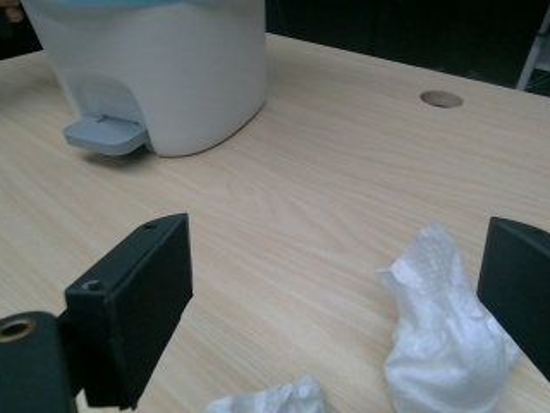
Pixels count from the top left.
sensor-to-spot at (464, 73) distance: 80.0 in
measured depth of the spot at (353, 362): 7.4 in
camera proximity the spot at (428, 104) vs the spot at (231, 305): the spot at (231, 305)
estimated depth of the spot at (337, 145): 13.8 in
camera range to the spot at (6, 154): 14.2 in
the spot at (217, 152) depth value: 13.7 in
distance from the spot at (217, 152) to the spot at (337, 145): 4.4 in
